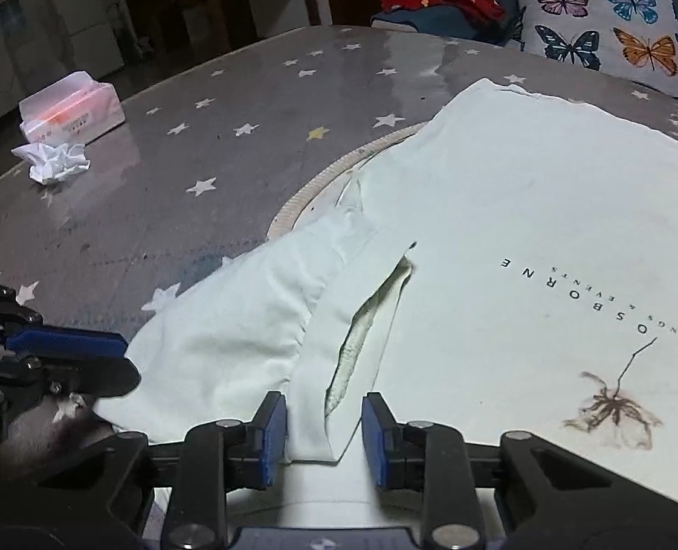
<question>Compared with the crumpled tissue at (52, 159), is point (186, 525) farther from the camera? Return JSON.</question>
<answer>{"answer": false}</answer>
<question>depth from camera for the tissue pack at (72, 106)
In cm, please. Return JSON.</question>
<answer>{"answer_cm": 42.8}</answer>
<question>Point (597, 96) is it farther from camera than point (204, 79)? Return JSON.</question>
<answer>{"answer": false}</answer>
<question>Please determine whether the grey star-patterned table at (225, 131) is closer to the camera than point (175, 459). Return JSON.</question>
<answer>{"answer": false}</answer>
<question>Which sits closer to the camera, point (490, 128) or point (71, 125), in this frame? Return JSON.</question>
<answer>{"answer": "point (490, 128)"}</answer>
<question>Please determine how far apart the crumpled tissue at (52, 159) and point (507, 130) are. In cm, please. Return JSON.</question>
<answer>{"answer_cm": 43.5}</answer>
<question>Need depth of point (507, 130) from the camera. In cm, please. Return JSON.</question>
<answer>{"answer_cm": 34.0}</answer>
